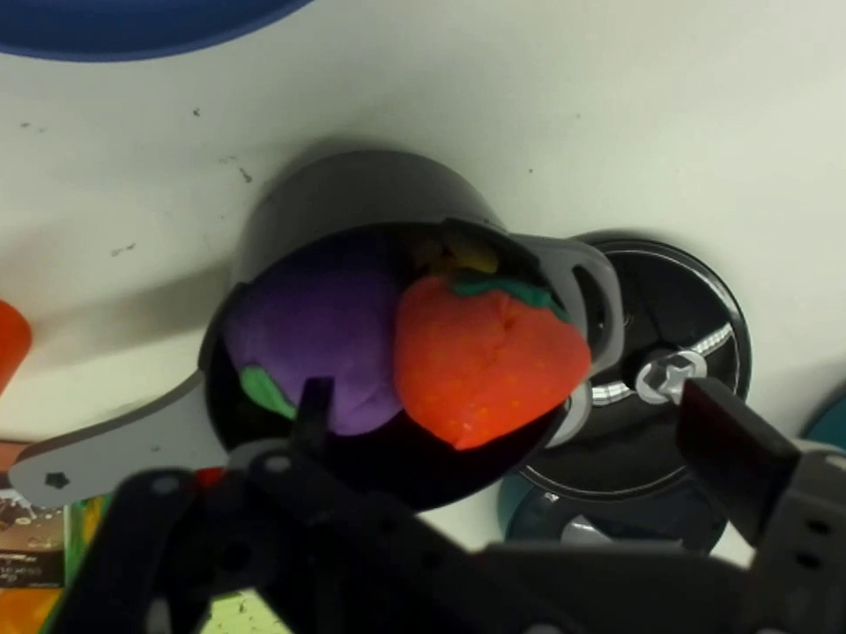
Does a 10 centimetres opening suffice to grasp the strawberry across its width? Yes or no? Yes
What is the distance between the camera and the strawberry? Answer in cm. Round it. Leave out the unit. 17
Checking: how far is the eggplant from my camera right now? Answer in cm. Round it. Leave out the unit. 19
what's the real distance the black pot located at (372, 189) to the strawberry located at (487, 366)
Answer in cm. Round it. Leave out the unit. 6
